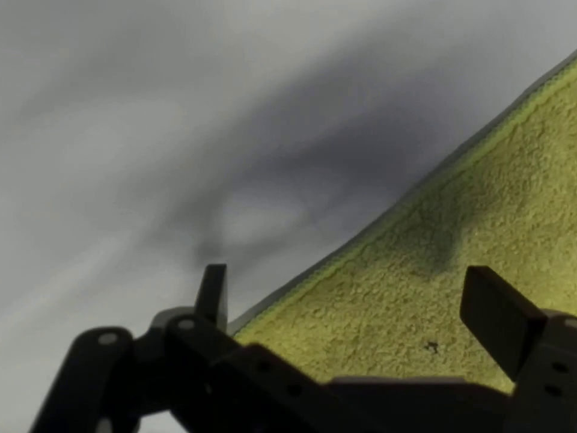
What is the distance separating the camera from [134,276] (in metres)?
0.178

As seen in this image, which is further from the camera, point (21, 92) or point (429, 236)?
point (429, 236)

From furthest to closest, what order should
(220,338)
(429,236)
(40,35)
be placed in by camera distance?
(429,236) > (40,35) > (220,338)

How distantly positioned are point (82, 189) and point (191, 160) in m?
0.044

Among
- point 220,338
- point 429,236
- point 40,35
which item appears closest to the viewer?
point 220,338

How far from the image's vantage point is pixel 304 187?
6.77 inches

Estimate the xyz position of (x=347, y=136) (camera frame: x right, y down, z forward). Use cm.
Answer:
(2.2, -3.0, 16.7)

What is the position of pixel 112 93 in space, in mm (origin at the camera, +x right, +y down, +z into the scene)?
(-64, -45, 157)

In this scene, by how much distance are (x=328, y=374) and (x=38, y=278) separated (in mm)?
130

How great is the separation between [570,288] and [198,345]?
0.162 m

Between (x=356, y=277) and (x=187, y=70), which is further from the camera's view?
(x=356, y=277)

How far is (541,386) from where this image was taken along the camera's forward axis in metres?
0.088

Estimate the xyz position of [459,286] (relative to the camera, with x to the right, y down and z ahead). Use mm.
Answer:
(70, 29, 186)

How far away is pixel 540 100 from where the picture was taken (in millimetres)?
167

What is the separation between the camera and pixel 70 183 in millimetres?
166

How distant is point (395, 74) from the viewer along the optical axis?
16.1 centimetres

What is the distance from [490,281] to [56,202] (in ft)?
0.523

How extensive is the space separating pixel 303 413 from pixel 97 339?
0.055 m

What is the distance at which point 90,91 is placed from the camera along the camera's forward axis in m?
0.157

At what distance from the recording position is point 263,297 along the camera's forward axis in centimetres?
18.4

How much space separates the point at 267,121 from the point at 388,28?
0.173 feet

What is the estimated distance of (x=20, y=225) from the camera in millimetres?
169

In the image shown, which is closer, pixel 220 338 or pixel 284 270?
pixel 220 338
